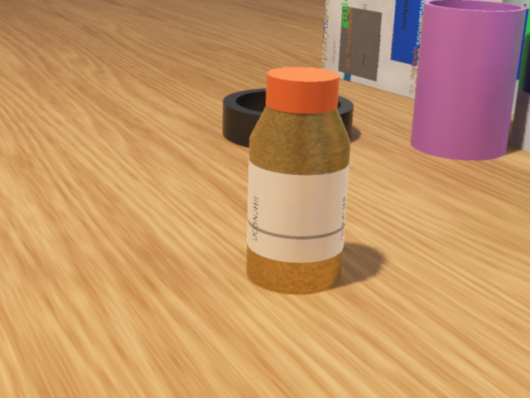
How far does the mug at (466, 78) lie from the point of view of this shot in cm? 51
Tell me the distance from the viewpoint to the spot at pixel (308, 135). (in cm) 32
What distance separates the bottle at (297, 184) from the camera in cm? 32
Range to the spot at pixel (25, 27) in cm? 102
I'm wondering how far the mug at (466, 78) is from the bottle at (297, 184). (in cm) 24
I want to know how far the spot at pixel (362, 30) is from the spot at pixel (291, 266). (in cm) 45
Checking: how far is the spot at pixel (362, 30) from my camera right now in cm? 74
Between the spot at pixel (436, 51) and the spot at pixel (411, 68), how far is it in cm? 18
